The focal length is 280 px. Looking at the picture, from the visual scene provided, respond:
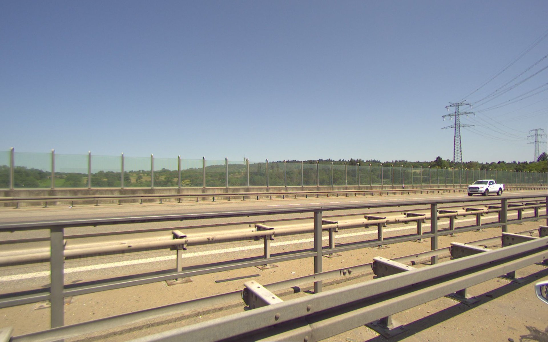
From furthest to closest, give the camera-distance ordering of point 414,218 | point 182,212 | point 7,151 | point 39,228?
point 7,151, point 182,212, point 39,228, point 414,218

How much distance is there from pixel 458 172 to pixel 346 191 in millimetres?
24222

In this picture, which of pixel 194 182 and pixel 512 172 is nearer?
pixel 194 182

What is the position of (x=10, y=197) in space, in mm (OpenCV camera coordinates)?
(-15503, 1394, 16384)

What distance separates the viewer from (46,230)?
8.62 metres

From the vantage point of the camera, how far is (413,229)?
7.63 meters

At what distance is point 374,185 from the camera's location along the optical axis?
1334 inches

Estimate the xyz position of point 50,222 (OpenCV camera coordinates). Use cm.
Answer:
(-823, 175, 1026)

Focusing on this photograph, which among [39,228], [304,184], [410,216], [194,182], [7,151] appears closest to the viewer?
[410,216]

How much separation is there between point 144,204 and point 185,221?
1053 cm

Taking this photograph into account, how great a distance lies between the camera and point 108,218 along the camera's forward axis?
449 inches

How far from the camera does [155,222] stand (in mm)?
10175

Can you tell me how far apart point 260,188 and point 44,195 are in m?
15.5

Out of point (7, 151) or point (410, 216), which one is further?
point (7, 151)

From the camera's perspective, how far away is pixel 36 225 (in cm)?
973

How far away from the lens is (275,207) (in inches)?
636

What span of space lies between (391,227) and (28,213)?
1665 cm

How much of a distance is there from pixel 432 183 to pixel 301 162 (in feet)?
75.7

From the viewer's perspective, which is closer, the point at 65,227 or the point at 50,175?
the point at 65,227

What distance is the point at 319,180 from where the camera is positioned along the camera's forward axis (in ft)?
98.0

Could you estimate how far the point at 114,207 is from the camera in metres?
16.9

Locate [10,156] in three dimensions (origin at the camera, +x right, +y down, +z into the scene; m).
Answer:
(-16.32, -1.00, 17.29)

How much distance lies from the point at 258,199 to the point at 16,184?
1605cm
